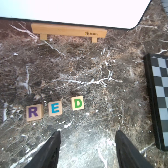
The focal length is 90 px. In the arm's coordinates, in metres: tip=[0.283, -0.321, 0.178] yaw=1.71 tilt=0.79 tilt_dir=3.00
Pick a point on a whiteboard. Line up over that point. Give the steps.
Whiteboard: at (56, 8)
Spot straight below the gripper: (70, 120)
Offset right in the picture: about -0.049 m
Offset up in the picture: about 0.233 m
Picture right, in the arm's axes = (cos(yaw), sin(yaw)) = (cos(1.71), sin(1.71)) = (-0.139, 0.990)
Picture up, in the arm's axes = (-sin(yaw), cos(yaw)) = (-0.990, -0.139)
Move = offset right * picture right + offset up * picture up = -0.049 * (-0.139, 0.990) + 0.233 * (-0.990, -0.139) = (-0.224, -0.081) m
Target = tip + move = (0.283, -0.321) + (-0.224, -0.081) = (0.059, -0.402) m
Distance to move = sqrt((-0.224)^2 + (-0.081)^2) = 0.238 m
Lined up before moving (within 0.02 m)? 0.238 >= 0.02, so no
